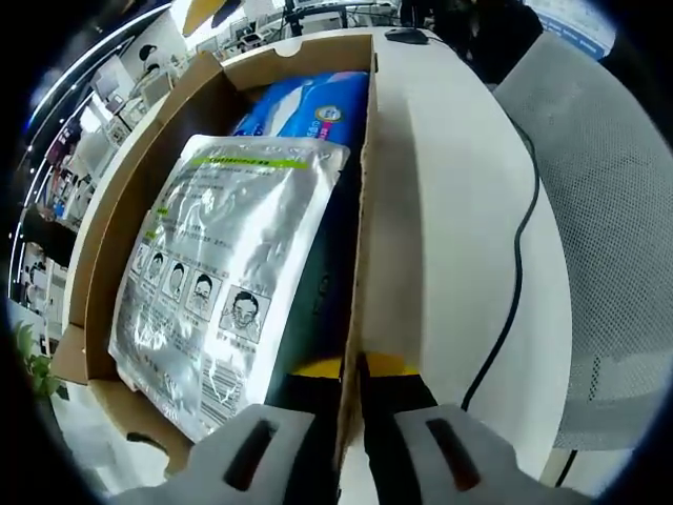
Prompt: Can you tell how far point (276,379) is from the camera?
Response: 6.8cm

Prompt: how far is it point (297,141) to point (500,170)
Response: 17.0cm

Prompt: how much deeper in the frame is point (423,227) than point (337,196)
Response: 4.9cm

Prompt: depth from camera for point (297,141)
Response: 10.3cm

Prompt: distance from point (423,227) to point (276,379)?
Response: 12.3cm

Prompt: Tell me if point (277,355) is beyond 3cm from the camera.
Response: Yes

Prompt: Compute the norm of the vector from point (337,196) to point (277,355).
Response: 6.7cm

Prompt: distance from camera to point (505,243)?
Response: 13.1cm

